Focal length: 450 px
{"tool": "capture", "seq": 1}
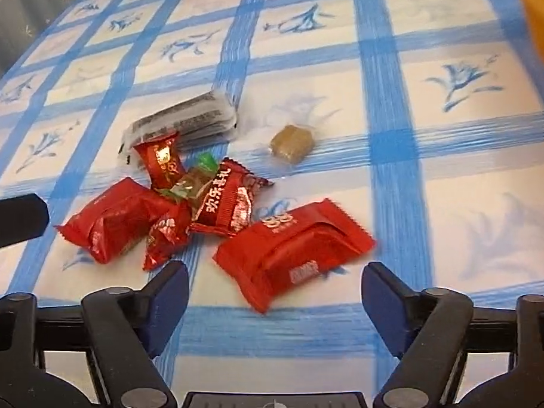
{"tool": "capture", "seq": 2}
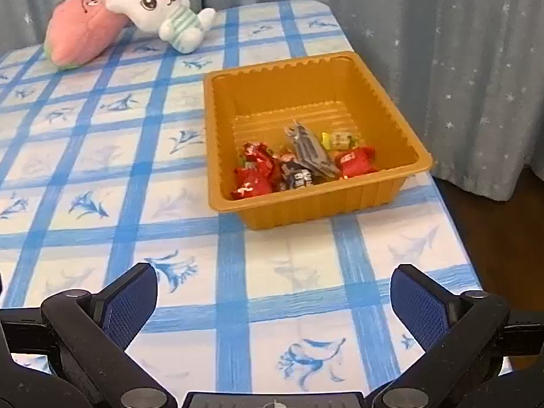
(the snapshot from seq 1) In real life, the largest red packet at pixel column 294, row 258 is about six centimetres long.
